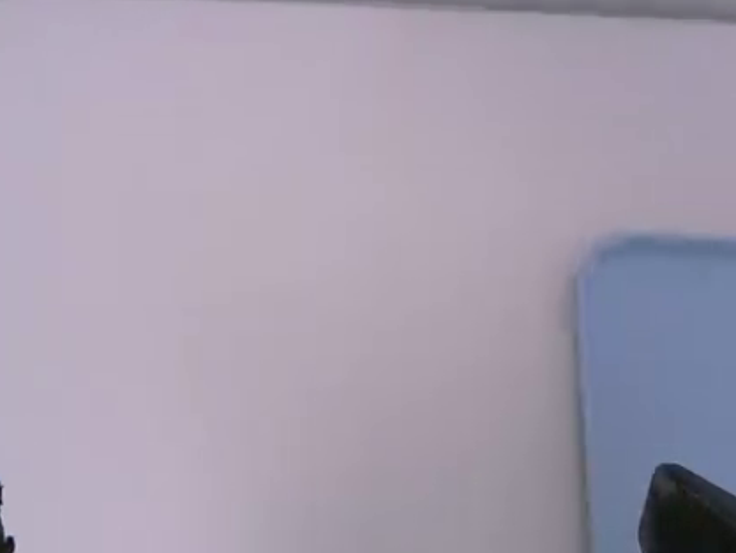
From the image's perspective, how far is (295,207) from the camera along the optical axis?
35.6 cm

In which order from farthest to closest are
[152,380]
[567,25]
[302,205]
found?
1. [567,25]
2. [302,205]
3. [152,380]

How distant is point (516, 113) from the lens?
1.255ft

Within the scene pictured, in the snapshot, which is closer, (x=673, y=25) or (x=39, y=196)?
(x=39, y=196)

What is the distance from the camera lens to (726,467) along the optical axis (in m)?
0.325

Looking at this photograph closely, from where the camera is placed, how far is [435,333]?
0.340 m

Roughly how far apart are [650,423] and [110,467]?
248 mm

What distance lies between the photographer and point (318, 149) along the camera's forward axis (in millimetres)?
368

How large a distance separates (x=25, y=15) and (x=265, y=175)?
0.178 metres

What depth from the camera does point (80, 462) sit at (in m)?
0.308

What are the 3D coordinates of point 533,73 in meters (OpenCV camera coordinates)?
(0.092, -0.114, 0.392)

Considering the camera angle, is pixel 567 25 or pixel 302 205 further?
pixel 567 25

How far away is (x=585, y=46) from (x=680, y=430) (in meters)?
0.214

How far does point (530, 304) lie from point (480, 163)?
80 mm

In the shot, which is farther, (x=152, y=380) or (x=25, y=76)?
(x=25, y=76)

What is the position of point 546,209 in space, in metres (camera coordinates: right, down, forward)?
(0.092, -0.035, 0.365)

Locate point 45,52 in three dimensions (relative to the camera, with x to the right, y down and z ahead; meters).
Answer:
(-0.184, -0.127, 0.376)

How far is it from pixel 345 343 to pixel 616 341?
0.130 metres

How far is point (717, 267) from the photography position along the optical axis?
0.356m

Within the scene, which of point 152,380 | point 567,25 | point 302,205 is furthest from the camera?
point 567,25

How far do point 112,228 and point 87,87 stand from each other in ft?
0.289

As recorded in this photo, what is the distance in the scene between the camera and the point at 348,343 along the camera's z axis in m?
0.335

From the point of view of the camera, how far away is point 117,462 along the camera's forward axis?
0.310 meters
